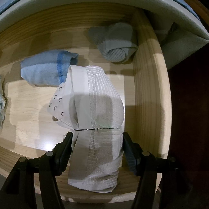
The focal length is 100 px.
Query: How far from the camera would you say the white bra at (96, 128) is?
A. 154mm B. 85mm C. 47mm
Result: B.
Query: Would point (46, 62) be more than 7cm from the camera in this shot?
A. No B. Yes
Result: B.
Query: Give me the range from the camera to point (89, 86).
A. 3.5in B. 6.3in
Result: A.
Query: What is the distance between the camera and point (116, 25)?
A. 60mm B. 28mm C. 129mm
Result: C.
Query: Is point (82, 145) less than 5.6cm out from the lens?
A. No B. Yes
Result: A.
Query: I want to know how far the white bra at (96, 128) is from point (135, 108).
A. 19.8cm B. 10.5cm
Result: B.
